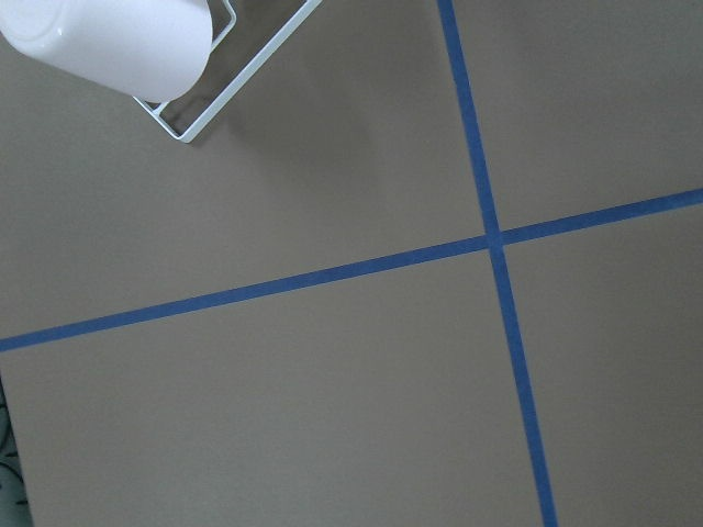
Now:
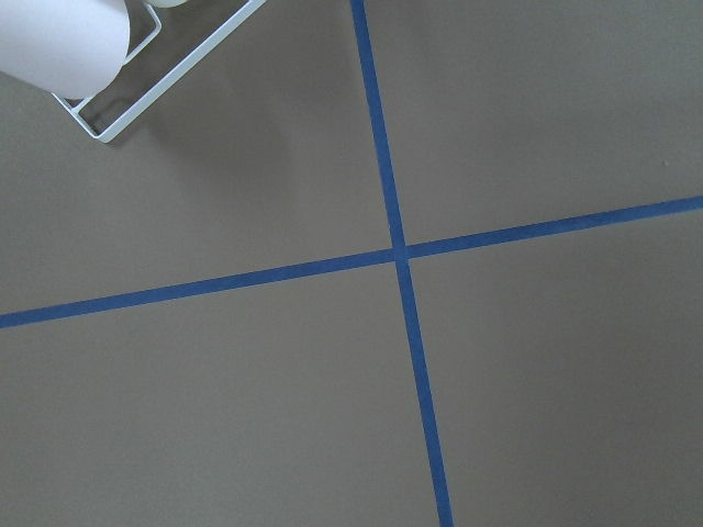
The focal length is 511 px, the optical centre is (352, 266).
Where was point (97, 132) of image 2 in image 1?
[178, 133]
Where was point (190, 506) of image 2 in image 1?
[288, 501]
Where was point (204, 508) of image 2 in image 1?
[302, 503]
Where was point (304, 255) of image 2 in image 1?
[392, 246]
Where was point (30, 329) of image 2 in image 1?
[126, 331]
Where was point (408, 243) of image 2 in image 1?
[502, 228]
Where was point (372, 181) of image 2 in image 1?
[461, 165]
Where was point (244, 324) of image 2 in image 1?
[333, 319]
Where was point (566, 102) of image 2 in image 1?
[677, 64]
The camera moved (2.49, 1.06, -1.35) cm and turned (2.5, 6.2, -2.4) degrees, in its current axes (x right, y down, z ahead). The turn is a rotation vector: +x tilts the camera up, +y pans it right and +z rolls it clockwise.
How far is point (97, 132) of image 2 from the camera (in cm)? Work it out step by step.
Match in image 1: (178, 133)
Lens distortion: small
Corrected for the turn = (178, 133) rotated by (-2.5, -6.2, 2.4) degrees = (122, 143)
Shift in x = 122 - 97 = 25 px
Pixels from centre = 122 - 352 = -230 px
Depth = (focal length · move right - pixels from centre · move ahead) / shift = (511 · 2.49 - (-230) · (-1.35)) / 25 = (1272.39 - 310.5) / 25 = 961.89 / 25 = 38.5 cm
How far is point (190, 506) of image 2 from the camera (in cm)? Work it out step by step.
Match in image 1: (288, 501)
Lens distortion: small
Corrected for the turn = (288, 501) rotated by (-2.5, -6.2, 2.4) degrees = (218, 530)
Shift in x = 218 - 190 = 28 px
Pixels from centre = 218 - 352 = -134 px
Depth = (focal length · move right - pixels from centre · move ahead) / shift = (511 · 2.49 - (-134) · (-1.35)) / 28 = (1272.39 - 180.9) / 28 = 1091.49 / 28 = 39.0 cm
